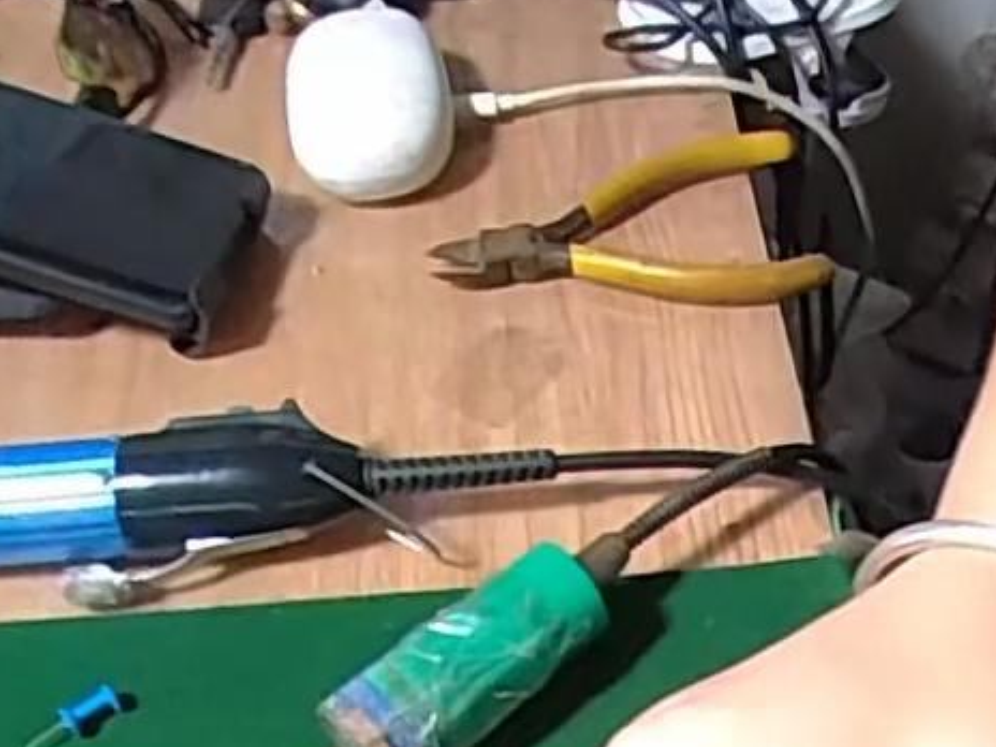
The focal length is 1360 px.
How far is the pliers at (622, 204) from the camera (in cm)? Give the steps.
Opposite edges: (434, 270), (797, 151)
Physical size across the line of sight ≈ 12.4 cm
Size in pixels = √((797 − 434)² + (270 − 151)²) = 382 px
Distance from the camera = focal length × physical size ÷ size in pixels = 1360 × 12.4 ÷ 382 = 44.1 cm
